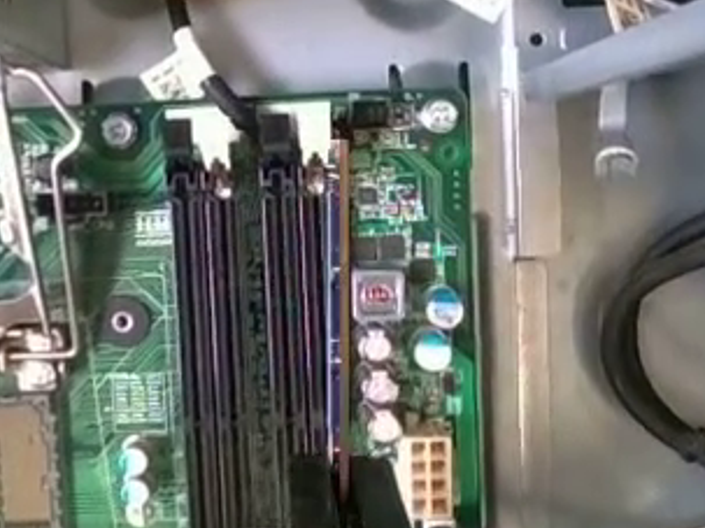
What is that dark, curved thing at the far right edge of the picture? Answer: It is a bundle of black cable.
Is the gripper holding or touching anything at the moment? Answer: Its black fingers appear to be around a thin, upright board seen edge-on.
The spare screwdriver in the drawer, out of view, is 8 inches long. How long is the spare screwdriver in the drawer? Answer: 8 inches
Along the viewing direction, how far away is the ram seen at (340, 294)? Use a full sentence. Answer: The ram seen at (340, 294) has a depth from the camera of 20.1 centimeters.
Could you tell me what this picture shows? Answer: It shows the inside of a computer case from above, with a green circuit board, black memory slots and a robot gripper's fingers at the bottom edge.
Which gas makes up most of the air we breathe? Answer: Nitrogen
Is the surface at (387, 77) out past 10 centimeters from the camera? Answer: yes
